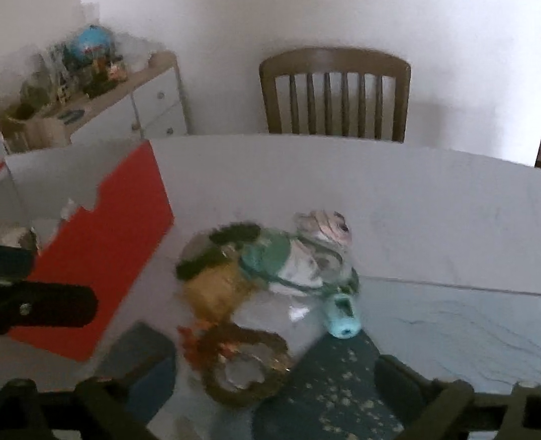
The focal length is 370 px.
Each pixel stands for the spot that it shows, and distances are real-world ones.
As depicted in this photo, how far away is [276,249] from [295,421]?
4.87 inches

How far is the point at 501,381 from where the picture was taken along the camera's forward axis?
0.225m

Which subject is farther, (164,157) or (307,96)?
(307,96)

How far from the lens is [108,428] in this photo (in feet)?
0.202

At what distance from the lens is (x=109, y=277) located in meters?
0.319

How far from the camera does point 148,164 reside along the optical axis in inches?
14.85

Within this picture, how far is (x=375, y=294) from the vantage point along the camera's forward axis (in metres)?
0.314

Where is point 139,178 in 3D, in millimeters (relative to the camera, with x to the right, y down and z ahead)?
(-132, -45, 363)

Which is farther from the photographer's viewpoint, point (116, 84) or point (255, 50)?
point (255, 50)

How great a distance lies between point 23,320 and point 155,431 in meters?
0.166

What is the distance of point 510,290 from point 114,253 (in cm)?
37.2

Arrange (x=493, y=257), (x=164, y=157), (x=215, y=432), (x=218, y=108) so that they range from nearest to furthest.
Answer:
(x=215, y=432), (x=493, y=257), (x=164, y=157), (x=218, y=108)

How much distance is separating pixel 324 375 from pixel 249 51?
1129 millimetres

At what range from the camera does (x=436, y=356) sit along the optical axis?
0.254m

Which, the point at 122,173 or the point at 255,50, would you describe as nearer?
the point at 122,173

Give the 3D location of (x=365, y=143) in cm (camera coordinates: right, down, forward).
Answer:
(14.2, -11.8, 54.8)

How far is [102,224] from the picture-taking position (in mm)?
308

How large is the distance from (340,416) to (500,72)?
3.906ft

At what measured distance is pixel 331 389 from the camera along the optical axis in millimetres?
244

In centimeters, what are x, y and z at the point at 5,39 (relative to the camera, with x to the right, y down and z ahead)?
(-79.1, -58.1, 82.4)

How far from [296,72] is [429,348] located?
97.9 centimetres

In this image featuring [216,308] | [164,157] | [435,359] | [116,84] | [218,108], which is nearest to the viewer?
[435,359]

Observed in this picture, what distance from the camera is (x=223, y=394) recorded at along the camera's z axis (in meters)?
0.236
